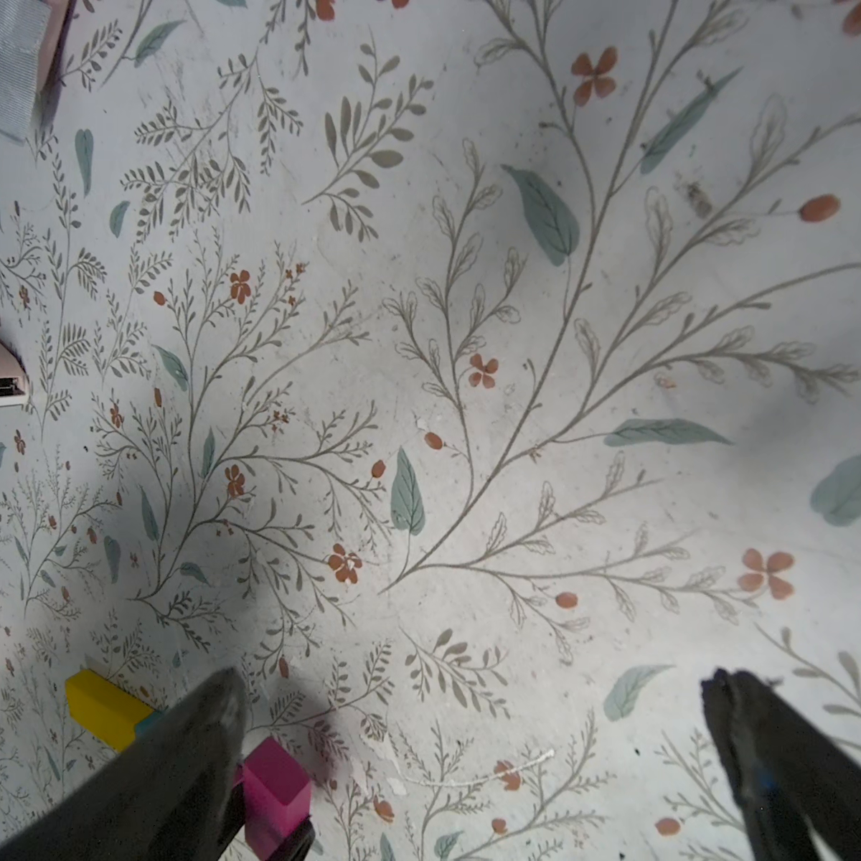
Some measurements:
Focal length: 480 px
**Question:** Side offset from my fingertips to the magenta block at [276, 784]?
**Answer:** Left 3.7 in

**Question:** left/right + up/down from the gripper's centerline to the yellow block at [104, 709]
**Answer:** Left 10.4 in, down 8.7 in

**Question:** What forward distance along the gripper's axis separates the fingertips from the yellow block at [104, 709]?
**Answer:** About 5.8 in

**Question:** How far forward of the tool tip is the magenta block at [276, 784], along the tool axis?
**Answer:** About 2.3 in

